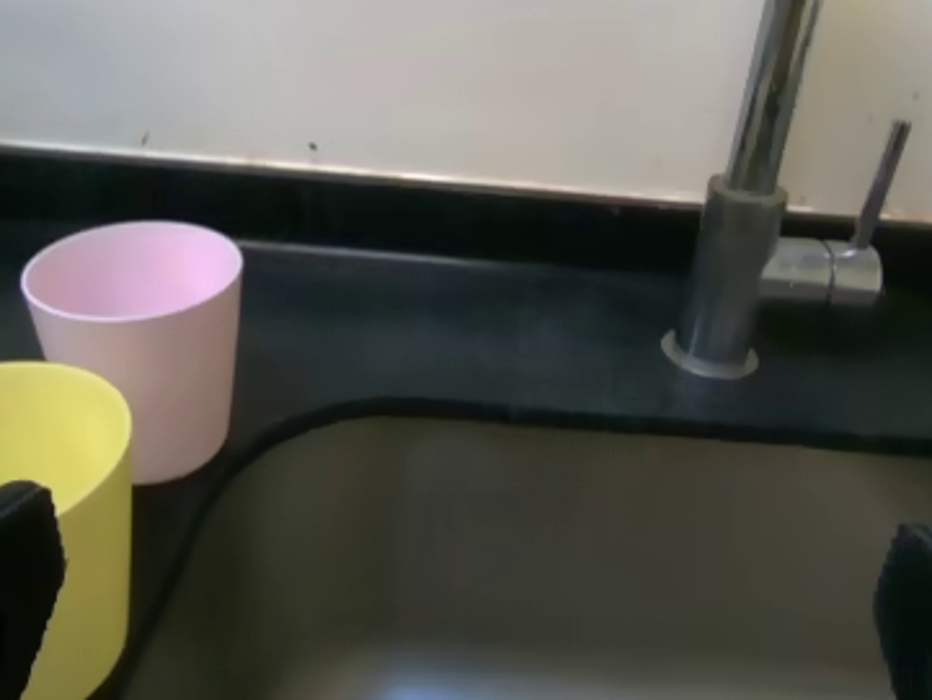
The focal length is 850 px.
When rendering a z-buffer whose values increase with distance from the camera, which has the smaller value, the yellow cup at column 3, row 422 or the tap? The yellow cup
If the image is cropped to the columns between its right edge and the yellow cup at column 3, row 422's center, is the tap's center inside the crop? Yes
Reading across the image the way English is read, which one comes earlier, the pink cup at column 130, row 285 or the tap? The pink cup
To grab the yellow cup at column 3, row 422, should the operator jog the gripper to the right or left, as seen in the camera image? Left
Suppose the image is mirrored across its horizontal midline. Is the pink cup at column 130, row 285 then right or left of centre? Left
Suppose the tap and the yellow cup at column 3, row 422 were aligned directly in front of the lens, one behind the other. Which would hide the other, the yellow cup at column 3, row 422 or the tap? The yellow cup
